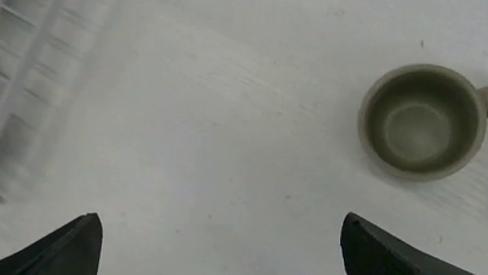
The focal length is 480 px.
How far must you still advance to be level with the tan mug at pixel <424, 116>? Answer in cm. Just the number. 13.1
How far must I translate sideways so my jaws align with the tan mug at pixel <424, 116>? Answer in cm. right: 13.0
